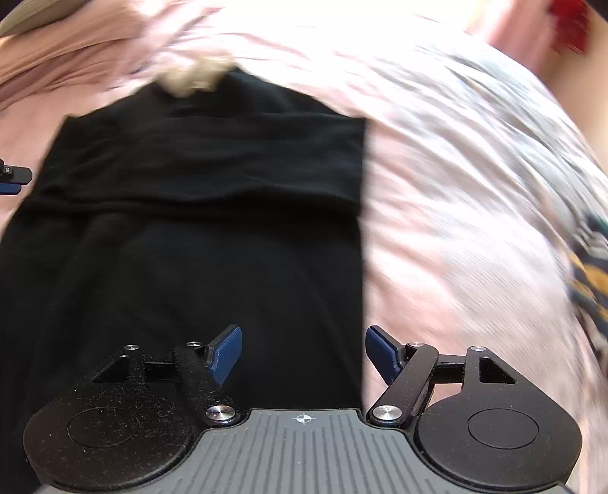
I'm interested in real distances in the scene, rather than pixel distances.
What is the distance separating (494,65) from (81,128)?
3.744ft

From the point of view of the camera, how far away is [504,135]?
0.42 meters

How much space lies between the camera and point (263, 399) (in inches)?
7.32

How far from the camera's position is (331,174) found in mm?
287

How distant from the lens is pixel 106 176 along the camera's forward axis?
257 millimetres

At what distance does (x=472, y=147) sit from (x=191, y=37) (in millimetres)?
612

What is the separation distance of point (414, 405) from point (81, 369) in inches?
9.60

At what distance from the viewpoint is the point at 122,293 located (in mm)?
206

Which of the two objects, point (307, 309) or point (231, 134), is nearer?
point (307, 309)

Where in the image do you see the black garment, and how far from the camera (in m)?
[189, 227], 0.244 m

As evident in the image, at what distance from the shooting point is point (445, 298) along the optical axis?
234mm

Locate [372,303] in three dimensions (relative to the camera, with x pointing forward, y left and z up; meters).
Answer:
(0.232, -0.055, -0.034)

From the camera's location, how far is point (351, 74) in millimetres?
414

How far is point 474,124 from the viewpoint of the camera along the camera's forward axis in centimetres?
41.2

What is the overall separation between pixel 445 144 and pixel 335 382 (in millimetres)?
361

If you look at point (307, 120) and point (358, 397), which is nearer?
point (358, 397)

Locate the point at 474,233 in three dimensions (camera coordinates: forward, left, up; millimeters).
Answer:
(285, -194, 35)

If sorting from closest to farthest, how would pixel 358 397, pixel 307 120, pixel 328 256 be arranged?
1. pixel 358 397
2. pixel 328 256
3. pixel 307 120
